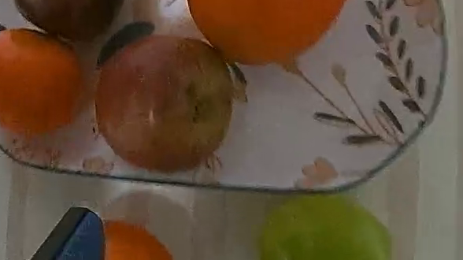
the brownish apple @ (164, 93) camera range	8 inches
deeper object, the green fruit @ (321, 246) vs the leaf-patterned plate @ (321, 121)	the leaf-patterned plate
